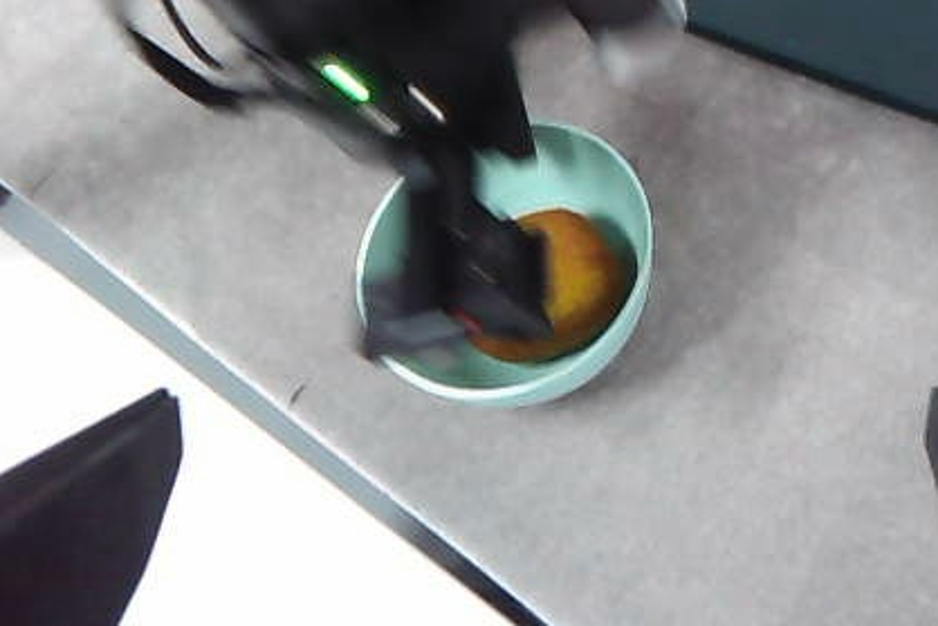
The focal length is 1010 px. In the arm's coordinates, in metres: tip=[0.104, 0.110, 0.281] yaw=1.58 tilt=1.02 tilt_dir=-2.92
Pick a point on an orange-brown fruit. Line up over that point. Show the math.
Orange-brown fruit: pixel (589, 279)
Spot straight below the gripper: below the image
Offset right in the image ≈ -0.057 m
Offset up in the image ≈ 0.145 m
Image right, in the arm's axes = (cos(yaw), sin(yaw)) = (cos(1.58), sin(1.58)) = (-0.009, 1.000)
Image up, in the arm's axes = (-sin(yaw), cos(yaw)) = (-1.000, -0.009)
Move = offset right × image right + offset up × image up = -0.057 × (-0.009, 1.000) + 0.145 × (-1.000, -0.009) = (-0.144, -0.058) m
New position = tip + move = (0.104, 0.110) + (-0.144, -0.058) = (-0.040, 0.052) m
Length of the move = √((-0.144)² + (-0.058)²) = 0.155 m
Lined up before the move (within 0.02 m)? 0.155 ≥ 0.02, so no
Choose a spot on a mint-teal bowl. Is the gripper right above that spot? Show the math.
Mint-teal bowl: pixel (618, 191)
Spot straight below the gripper: below the image
Offset right in the image ≈ -0.043 m
Offset up in the image ≈ 0.180 m
Image right, in the arm's axes = (cos(yaw), sin(yaw)) = (cos(1.58), sin(1.58)) = (-0.009, 1.000)
Image up, in the arm's axes = (-sin(yaw), cos(yaw)) = (-1.000, -0.009)
Move = offset right × image right + offset up × image up = -0.043 × (-0.009, 1.000) + 0.180 × (-1.000, -0.009) = (-0.180, -0.045) m
New position = tip + move = (0.104, 0.110) + (-0.180, -0.045) = (-0.076, 0.065) m
Length of the move = √((-0.180)² + (-0.045)²) = 0.186 m
Lined up (within 0.02 m)? 0.186 ≥ 0.02, so no
